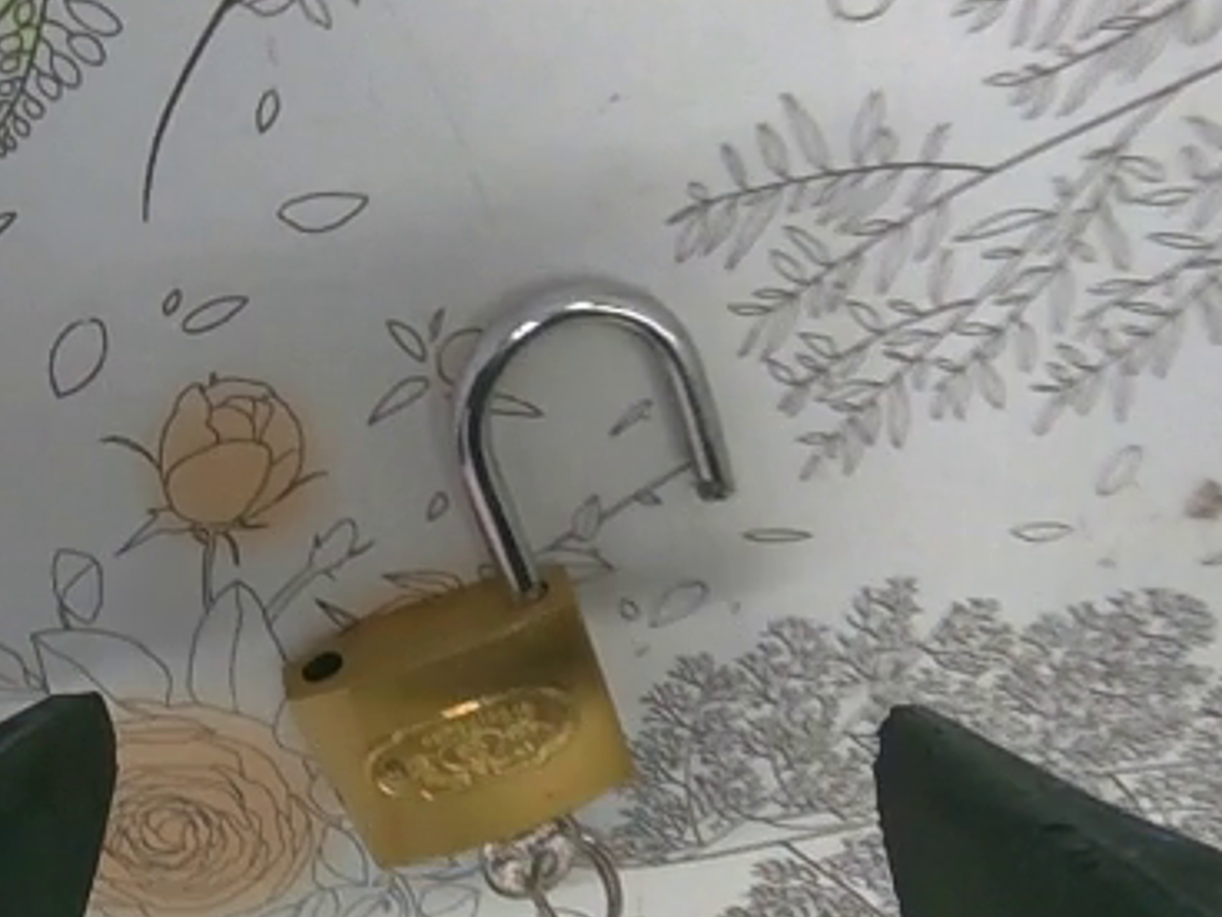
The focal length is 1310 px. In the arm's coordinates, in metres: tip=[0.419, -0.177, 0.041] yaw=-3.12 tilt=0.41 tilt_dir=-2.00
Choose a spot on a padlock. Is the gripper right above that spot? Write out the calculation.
Padlock: pixel (456, 712)
Spot straight below the gripper: (480, 696)
Offset right in the picture ≈ -0.003 m
Offset up in the picture ≈ -0.002 m
Picture right, in the arm's axes = (cos(yaw), sin(yaw)) = (cos(-3.12), sin(-3.12)) = (-1.000, -0.022)
Picture up, in the arm's axes = (-sin(yaw), cos(yaw)) = (0.022, -1.000)
Move = offset right × picture right + offset up × picture up = -0.003 × (-1.000, -0.022) + (-0.002) × (0.022, -1.000) = (0.003, 0.002) m
New position = tip + move = (0.419, -0.177) + (0.003, 0.002) = (0.422, -0.175) m
Distance to move = √(0.003² + 0.002²) = 0.004 m
Lined up (within 0.02 m)? 0.004 < 0.02, so yes
